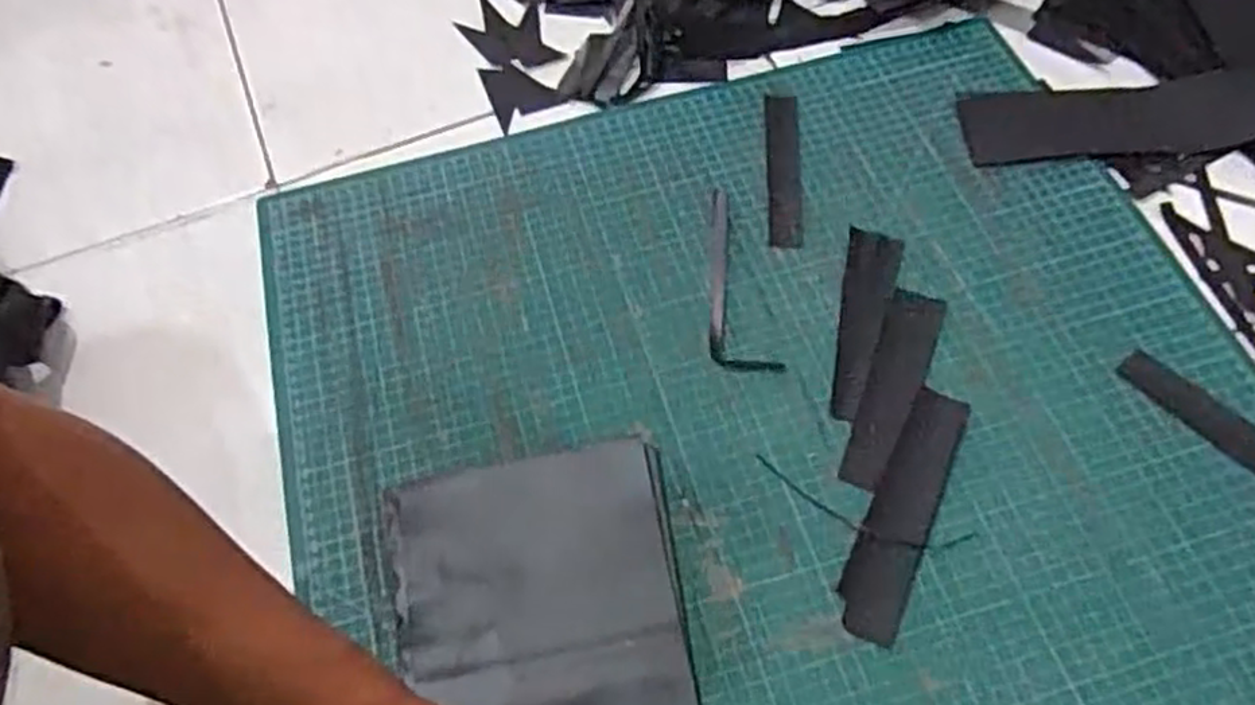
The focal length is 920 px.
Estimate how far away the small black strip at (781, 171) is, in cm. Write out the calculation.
Endpoints: (781, 94), (787, 249)
Physical size ~ 11.5 cm
Size in pixels = sqrt((787 - 781)**2 + (249 - 94)**2) = 155 px
Distance from the camera = focal length * physical size / size in pixels = 920 * 11.5 / 155 = 68.3 cm
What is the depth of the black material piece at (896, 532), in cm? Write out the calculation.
Endpoints: (938, 392), (856, 637)
Physical size ~ 15.2 cm
Size in pixels = sqrt((938 - 856)**2 + (637 - 392)**2) = 258 px
Distance from the camera = focal length * physical size / size in pixels = 920 * 15.2 / 258 = 54.2 cm
